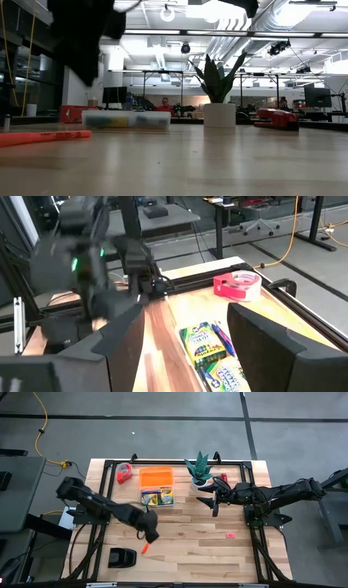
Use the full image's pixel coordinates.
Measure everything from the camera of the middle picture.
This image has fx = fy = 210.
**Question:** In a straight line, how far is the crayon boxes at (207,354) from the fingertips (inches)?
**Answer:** 14.3 in

